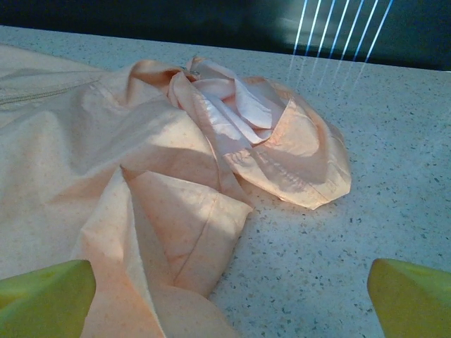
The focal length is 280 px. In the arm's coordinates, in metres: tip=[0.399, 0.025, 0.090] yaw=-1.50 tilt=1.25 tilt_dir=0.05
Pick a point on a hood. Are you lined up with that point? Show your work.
Hood: pixel (282, 134)
Spot straight below the gripper: (222, 322)
Gap right in the picture ≈ 0.046 m
Gap up in the picture ≈ 0.136 m
Picture right, in the arm's axes = (cos(yaw), sin(yaw)) = (cos(-1.50), sin(-1.50)) = (0.071, -0.997)
Picture up, in the arm's axes = (-sin(yaw), cos(yaw)) = (0.997, 0.071)
Move = gap right × picture right + gap up × picture up = 0.046 × (0.071, -0.997) + 0.136 × (0.997, 0.071) = (0.139, -0.036) m
Target = tip + move = (0.399, 0.025) + (0.139, -0.036) = (0.538, -0.011) m
Length of the move = √(0.139² + (-0.036)²) = 0.144 m
Lined up (within 0.02 m)? 0.144 ≥ 0.02, so no
